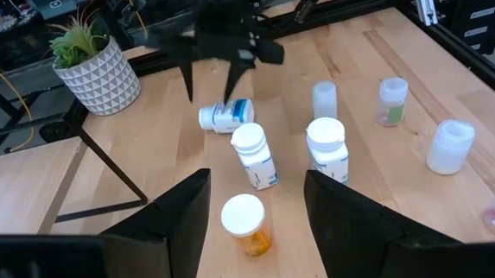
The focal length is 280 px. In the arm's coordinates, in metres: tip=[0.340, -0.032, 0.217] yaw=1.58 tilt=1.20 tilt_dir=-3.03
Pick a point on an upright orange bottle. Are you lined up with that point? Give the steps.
Upright orange bottle: at (245, 224)
Going straight down, the gripper lands: below the image
Offset right in the image ≈ -0.041 m
Offset up in the image ≈ 0.079 m
Image right, in the arm's axes = (cos(yaw), sin(yaw)) = (cos(1.58), sin(1.58)) = (-0.009, 1.000)
Image up, in the arm's axes = (-sin(yaw), cos(yaw)) = (-1.000, -0.009)
Move = offset right × image right + offset up × image up = -0.041 × (-0.009, 1.000) + 0.079 × (-1.000, -0.009) = (-0.079, -0.042) m
Target = tip + move = (0.340, -0.032) + (-0.079, -0.042) = (0.261, -0.074) m
Distance to move = √((-0.079)² + (-0.042)²) = 0.089 m
Lined up (within 0.02 m)? 0.089 ≥ 0.02, so no
